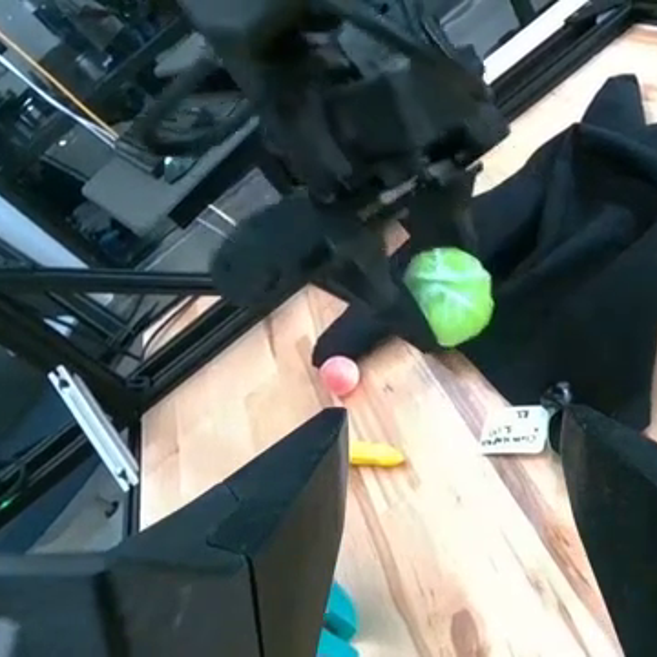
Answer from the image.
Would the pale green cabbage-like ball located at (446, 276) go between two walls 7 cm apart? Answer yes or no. Yes.
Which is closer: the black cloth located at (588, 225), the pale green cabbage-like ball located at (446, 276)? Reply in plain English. Going with the pale green cabbage-like ball.
